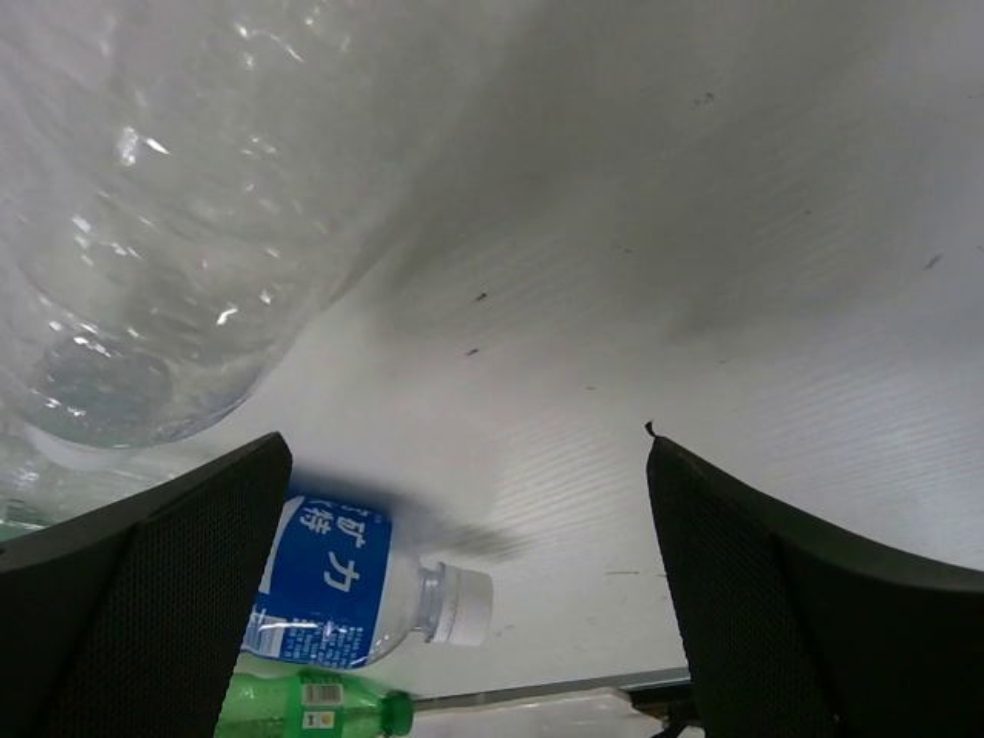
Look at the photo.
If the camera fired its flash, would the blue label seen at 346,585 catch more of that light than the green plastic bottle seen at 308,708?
Yes.
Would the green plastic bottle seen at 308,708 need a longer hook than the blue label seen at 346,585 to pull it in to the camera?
Yes.
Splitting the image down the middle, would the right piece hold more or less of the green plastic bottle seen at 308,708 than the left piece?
Less.
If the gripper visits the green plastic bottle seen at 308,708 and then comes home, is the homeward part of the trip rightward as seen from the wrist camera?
Yes.
